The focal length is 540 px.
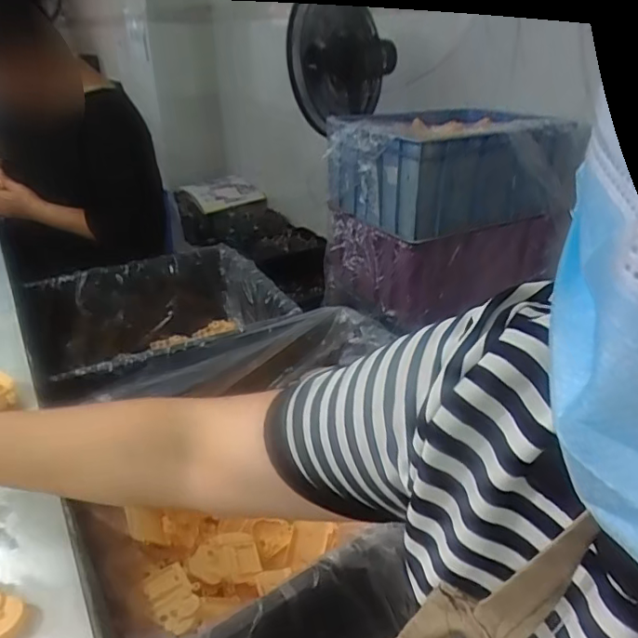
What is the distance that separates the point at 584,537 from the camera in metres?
0.196

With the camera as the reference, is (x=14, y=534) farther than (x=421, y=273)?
No

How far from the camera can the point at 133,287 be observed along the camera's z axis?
1.198 m

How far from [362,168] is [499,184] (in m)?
0.352

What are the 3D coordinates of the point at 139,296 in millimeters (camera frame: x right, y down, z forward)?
(-404, -51, 1211)

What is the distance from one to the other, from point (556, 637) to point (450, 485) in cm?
6.8

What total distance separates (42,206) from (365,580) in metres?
1.030

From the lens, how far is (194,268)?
1.274 m

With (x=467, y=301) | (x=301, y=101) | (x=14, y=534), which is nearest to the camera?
(x=14, y=534)

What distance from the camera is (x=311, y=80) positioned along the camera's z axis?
1.918m

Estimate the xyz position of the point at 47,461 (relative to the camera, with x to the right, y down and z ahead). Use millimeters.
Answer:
(-193, 102, 384)

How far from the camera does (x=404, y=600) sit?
52.3 centimetres

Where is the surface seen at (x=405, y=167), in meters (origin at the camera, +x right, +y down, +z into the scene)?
(0.203, -0.353, 1.261)

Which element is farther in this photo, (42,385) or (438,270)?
(438,270)

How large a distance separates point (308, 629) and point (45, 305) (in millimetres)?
868

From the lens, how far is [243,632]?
0.464m

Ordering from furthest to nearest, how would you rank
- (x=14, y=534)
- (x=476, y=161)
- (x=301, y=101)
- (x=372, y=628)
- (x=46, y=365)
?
1. (x=301, y=101)
2. (x=476, y=161)
3. (x=46, y=365)
4. (x=372, y=628)
5. (x=14, y=534)

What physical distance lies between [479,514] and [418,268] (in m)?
1.128

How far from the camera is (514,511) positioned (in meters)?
0.228

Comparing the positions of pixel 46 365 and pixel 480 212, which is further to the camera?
pixel 480 212

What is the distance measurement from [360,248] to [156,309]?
0.563m

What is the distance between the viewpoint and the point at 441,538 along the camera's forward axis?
0.250 metres

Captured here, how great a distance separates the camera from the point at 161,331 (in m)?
1.292
